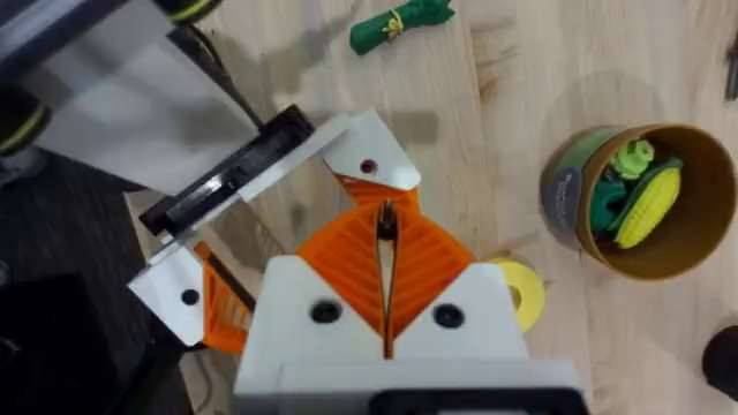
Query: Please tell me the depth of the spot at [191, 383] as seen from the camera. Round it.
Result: About 45 cm
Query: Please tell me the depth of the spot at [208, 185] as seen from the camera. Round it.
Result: About 22 cm
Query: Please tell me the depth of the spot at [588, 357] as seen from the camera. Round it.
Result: About 50 cm
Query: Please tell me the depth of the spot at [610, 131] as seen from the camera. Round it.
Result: About 38 cm
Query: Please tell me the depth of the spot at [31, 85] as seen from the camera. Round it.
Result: About 12 cm
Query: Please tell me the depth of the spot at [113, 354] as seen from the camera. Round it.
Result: About 128 cm
